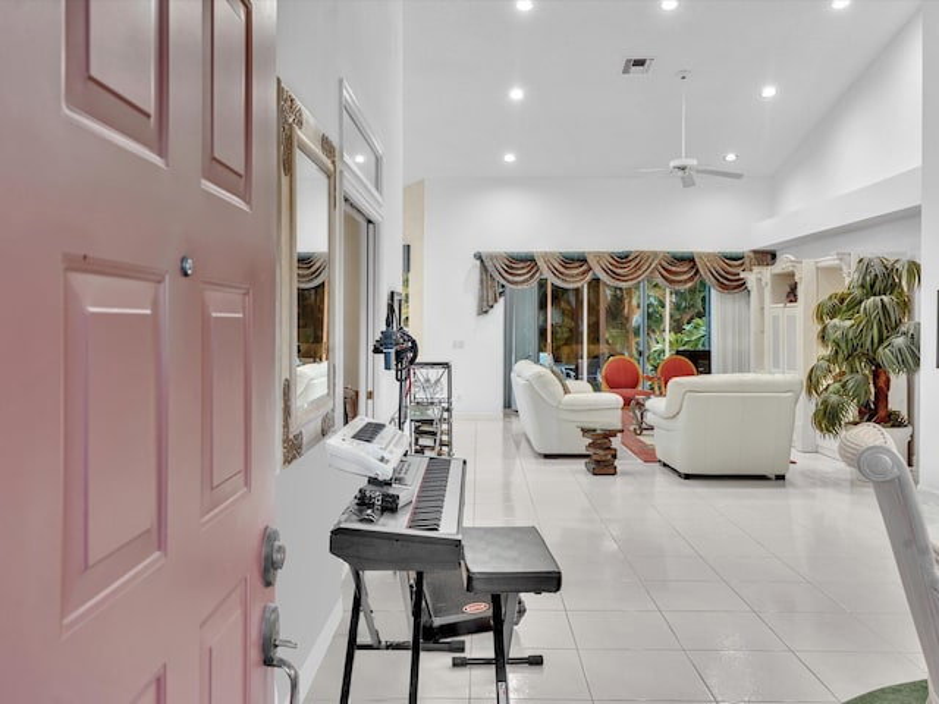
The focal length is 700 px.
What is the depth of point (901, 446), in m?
6.336
